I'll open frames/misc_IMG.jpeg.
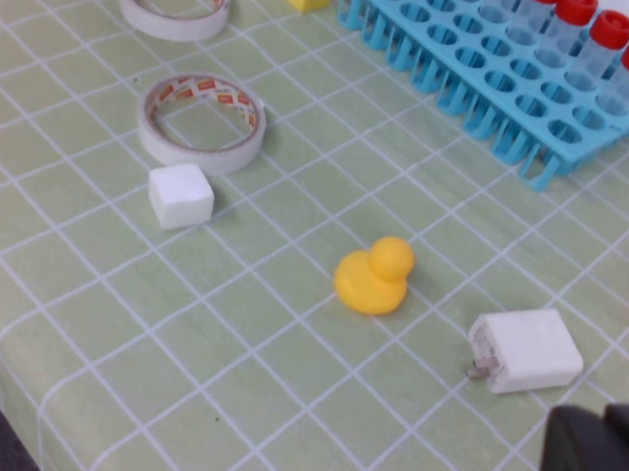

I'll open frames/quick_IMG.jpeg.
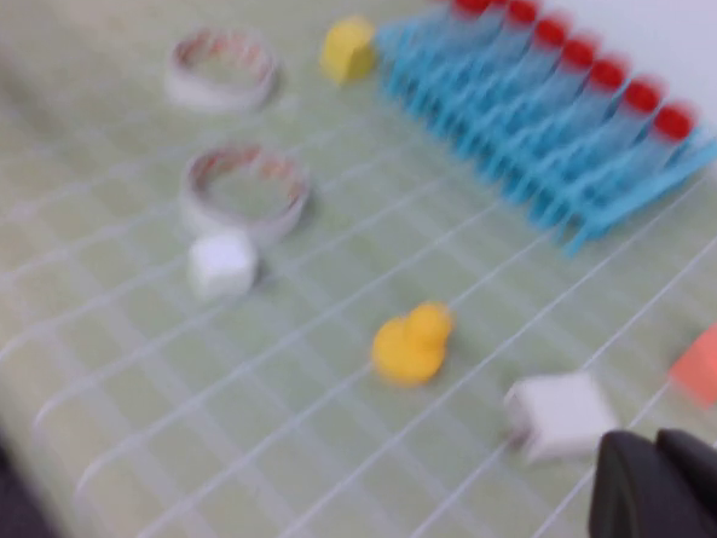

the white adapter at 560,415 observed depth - 45.1 cm
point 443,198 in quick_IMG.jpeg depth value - 60.9 cm
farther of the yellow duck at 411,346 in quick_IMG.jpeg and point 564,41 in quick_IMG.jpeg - point 564,41 in quick_IMG.jpeg
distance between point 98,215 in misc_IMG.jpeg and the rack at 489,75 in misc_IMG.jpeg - 32.5 cm
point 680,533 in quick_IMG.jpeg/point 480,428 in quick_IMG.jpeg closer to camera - point 680,533 in quick_IMG.jpeg
